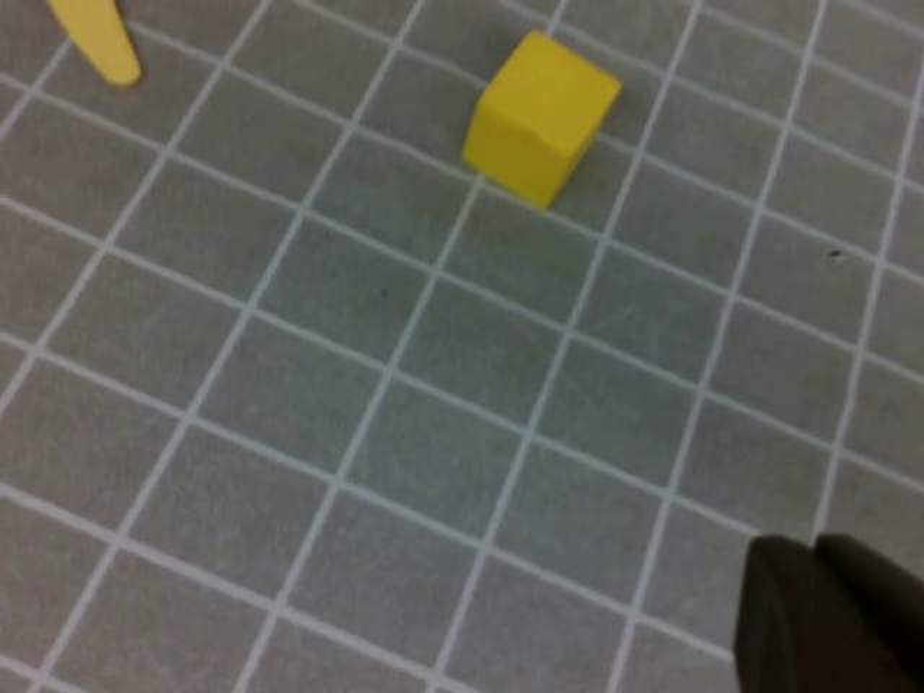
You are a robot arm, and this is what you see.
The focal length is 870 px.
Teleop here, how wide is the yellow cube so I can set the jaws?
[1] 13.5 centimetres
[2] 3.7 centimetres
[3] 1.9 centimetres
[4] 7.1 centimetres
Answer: 2
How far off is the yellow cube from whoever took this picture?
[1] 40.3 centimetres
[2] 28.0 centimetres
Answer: 2
